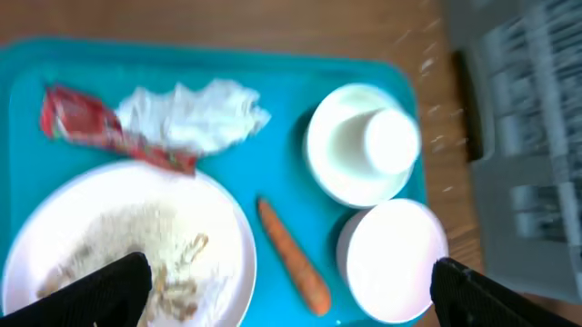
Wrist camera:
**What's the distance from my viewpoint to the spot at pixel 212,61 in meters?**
0.286

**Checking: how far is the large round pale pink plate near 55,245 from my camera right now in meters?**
0.227

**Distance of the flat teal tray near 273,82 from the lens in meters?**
0.310

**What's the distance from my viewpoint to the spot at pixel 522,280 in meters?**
0.352

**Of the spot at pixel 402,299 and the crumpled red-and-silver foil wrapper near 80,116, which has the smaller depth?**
crumpled red-and-silver foil wrapper near 80,116

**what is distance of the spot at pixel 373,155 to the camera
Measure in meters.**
0.244

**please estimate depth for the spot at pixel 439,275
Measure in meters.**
0.091

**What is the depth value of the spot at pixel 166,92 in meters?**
0.275

